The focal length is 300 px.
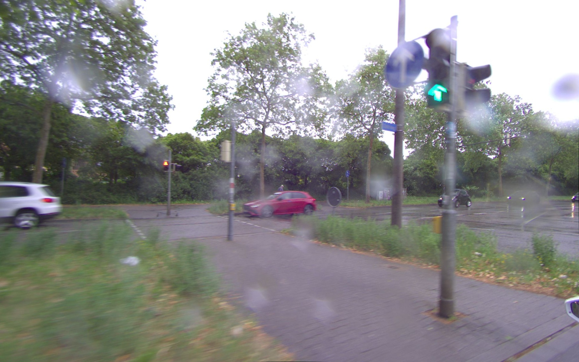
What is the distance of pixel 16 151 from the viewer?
792 inches

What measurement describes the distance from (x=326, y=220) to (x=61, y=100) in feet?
59.2

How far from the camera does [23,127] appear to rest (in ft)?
52.0

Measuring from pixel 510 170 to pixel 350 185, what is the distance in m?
33.1

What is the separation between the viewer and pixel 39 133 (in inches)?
647

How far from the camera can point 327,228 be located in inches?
350

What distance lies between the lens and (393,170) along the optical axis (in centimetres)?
785

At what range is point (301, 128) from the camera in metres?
22.6

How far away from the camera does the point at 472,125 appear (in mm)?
30274

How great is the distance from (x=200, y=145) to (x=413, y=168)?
2758cm

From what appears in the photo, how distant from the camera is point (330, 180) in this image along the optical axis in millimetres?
32067

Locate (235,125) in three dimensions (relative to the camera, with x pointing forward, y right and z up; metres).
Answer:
(21.48, -4.03, 4.00)

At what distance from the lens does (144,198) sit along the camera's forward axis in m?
21.5

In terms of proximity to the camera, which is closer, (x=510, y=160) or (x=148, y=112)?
(x=148, y=112)

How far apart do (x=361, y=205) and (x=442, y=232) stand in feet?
66.5

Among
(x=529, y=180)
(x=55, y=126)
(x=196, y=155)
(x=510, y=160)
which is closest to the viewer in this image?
(x=55, y=126)

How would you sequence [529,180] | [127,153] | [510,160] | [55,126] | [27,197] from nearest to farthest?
1. [27,197]
2. [55,126]
3. [127,153]
4. [510,160]
5. [529,180]

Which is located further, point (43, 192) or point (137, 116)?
point (137, 116)

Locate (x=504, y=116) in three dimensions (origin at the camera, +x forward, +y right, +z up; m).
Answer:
(38.73, 27.81, 8.29)

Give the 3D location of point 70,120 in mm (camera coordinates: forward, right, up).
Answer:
(22117, -16470, 4459)

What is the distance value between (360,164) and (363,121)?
5882mm

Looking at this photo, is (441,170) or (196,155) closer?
(441,170)

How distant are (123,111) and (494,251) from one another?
19528mm
